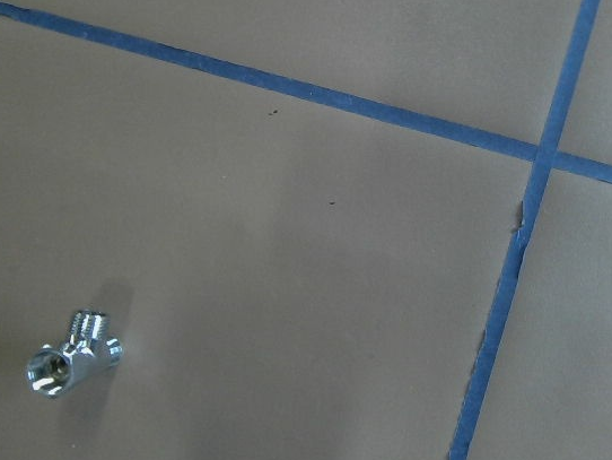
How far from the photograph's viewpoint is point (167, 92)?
0.323 m

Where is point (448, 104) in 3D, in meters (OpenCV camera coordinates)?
(0.084, -0.073, 0.302)

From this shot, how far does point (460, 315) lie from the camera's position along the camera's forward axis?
0.972ft

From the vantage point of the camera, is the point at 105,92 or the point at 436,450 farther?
the point at 105,92

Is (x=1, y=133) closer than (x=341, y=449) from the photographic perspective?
No

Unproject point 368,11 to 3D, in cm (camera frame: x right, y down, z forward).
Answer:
(3.7, -13.0, 31.0)

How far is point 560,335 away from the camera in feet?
0.950

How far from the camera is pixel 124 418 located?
12.48 inches

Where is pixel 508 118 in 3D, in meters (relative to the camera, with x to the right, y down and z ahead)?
(0.118, -0.065, 0.298)

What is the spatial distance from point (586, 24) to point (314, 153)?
17.5cm

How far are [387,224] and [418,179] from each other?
0.032 m

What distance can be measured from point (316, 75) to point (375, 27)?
0.147ft

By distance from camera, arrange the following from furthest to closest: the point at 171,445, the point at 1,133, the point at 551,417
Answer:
1. the point at 1,133
2. the point at 171,445
3. the point at 551,417

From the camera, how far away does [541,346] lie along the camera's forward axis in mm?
291

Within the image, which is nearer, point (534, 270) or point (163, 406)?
point (534, 270)

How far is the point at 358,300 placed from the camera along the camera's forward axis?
0.304 metres

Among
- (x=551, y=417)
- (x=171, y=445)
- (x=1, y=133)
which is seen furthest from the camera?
(x=1, y=133)

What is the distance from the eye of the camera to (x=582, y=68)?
0.294 metres

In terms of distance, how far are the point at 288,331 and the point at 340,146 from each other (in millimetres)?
114

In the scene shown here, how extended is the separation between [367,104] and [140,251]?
162 mm

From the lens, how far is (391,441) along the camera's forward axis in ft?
0.977

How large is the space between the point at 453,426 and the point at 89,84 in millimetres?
299

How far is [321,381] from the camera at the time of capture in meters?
0.304
